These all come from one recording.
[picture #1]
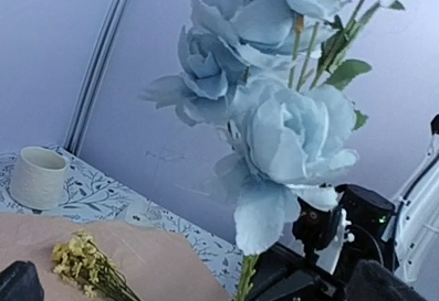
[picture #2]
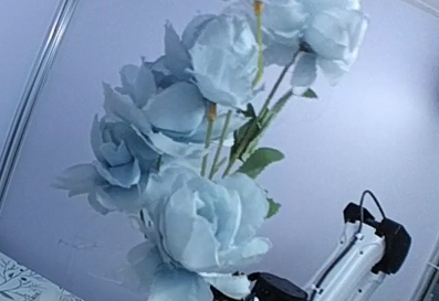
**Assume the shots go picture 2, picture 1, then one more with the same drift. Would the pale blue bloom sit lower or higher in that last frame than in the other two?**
higher

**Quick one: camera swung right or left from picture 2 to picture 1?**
left

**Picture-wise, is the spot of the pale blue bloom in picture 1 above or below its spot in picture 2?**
above

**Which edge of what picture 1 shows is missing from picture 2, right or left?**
left

